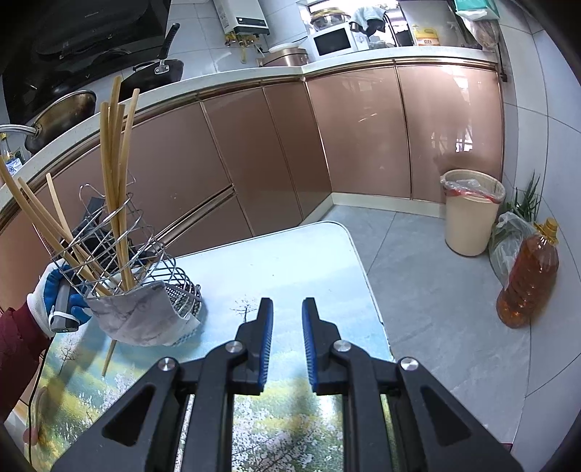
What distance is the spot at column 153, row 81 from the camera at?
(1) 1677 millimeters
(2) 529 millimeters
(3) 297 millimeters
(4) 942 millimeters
(2)
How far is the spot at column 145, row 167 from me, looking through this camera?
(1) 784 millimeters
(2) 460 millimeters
(2)
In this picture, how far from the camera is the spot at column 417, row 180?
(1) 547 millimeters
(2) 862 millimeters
(2)
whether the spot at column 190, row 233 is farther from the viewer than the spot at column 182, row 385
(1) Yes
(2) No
(1)
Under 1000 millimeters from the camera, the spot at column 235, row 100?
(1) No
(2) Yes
(2)
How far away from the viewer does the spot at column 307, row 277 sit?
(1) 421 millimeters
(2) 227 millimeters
(2)
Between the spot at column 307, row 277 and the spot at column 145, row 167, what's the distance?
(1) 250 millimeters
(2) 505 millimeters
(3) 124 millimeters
(2)
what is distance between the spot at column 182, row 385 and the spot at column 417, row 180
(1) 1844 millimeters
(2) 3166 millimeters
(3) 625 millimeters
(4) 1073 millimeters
(4)
